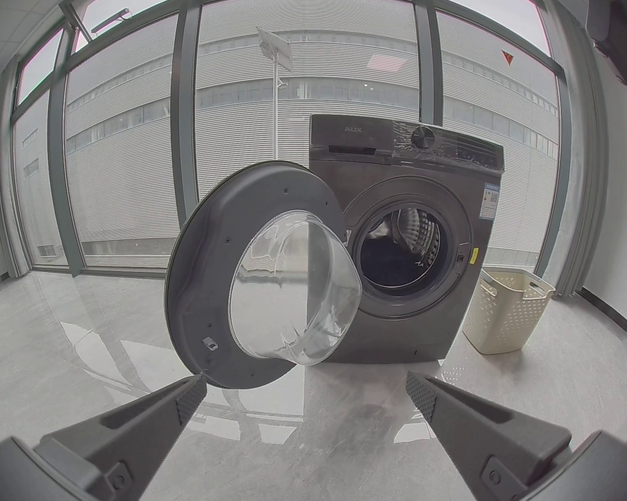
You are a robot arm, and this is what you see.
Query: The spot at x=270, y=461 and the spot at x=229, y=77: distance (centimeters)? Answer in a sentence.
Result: The spot at x=270, y=461 and the spot at x=229, y=77 are 179.4 cm apart.
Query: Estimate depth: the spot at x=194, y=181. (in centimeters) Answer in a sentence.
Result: From the lens, the spot at x=194, y=181 is about 122.5 cm away.
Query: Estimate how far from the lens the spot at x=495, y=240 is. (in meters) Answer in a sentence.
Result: The spot at x=495, y=240 appears at a camera distance of 1.358 m.
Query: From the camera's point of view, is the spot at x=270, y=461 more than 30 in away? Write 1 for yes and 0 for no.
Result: 0
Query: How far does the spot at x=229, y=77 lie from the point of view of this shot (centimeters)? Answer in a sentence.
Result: The camera is separated from the spot at x=229, y=77 by 104.5 cm.
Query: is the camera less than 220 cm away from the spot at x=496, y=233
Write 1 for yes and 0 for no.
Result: 1
